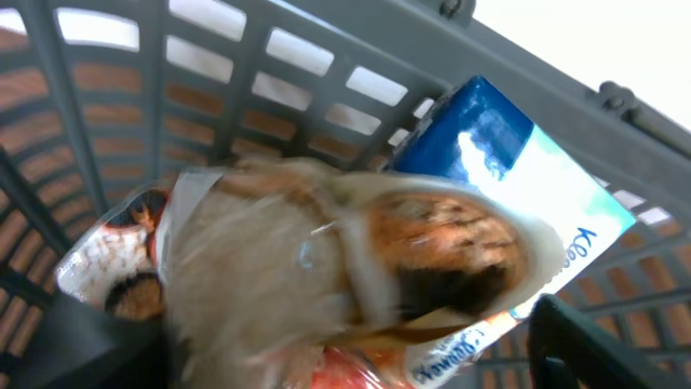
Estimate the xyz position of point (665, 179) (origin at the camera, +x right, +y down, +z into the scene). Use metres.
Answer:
(0.185, -0.009, 0.202)

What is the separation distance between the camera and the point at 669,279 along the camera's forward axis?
23.9 cm

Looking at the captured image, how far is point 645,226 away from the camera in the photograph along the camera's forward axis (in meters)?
0.245

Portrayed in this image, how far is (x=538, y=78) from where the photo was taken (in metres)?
0.156

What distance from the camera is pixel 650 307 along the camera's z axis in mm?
244

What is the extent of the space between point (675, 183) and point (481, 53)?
0.513ft

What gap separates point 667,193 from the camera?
210 millimetres

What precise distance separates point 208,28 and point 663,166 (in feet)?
0.798

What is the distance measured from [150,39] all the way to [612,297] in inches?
13.26

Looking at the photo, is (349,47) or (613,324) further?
(613,324)

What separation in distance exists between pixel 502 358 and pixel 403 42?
0.298 m

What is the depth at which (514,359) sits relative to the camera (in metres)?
0.309

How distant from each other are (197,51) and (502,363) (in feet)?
1.116

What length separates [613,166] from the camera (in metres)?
0.195

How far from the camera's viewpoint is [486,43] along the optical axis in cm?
14.8

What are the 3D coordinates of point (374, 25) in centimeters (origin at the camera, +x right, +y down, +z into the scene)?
(1.0, -6.7, 13.7)

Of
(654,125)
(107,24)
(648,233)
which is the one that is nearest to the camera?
(107,24)

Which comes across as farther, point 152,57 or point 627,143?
point 627,143

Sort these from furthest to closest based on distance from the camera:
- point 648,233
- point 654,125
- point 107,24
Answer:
point 648,233
point 654,125
point 107,24

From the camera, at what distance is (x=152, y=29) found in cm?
13.2

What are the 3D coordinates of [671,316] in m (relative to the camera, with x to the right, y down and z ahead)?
(0.217, 0.081, 0.234)

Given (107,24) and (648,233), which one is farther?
(648,233)
